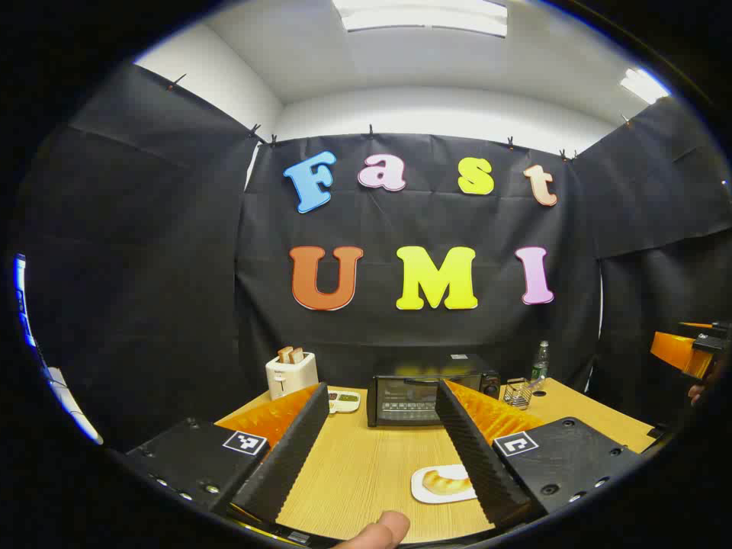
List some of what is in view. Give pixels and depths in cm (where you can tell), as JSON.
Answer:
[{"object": "plate", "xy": [420, 490]}, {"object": "toaster", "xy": [291, 374], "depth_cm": 61.4}, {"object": "electric oven", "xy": [428, 397], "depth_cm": 50.7}]

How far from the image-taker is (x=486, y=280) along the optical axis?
0.915 metres

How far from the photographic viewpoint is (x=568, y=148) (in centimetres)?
93.7

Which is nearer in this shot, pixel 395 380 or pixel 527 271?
pixel 395 380

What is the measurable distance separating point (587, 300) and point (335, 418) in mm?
1209

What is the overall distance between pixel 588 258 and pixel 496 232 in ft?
1.788

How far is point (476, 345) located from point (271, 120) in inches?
79.14

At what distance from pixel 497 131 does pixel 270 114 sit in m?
1.540

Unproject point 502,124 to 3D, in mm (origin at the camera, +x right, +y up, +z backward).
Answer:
(777, 1020, -1004)

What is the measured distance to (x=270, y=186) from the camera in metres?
1.040

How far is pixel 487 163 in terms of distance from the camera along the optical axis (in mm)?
989

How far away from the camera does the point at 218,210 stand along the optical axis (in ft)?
2.862

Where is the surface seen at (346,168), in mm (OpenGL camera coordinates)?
(-100, 564, -1041)

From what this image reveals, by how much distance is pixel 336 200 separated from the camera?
1.021 metres

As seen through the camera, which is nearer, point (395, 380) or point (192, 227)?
point (395, 380)

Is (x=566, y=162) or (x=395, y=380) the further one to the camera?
(x=566, y=162)

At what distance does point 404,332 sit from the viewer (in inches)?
35.94

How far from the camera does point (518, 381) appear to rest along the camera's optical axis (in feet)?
1.852
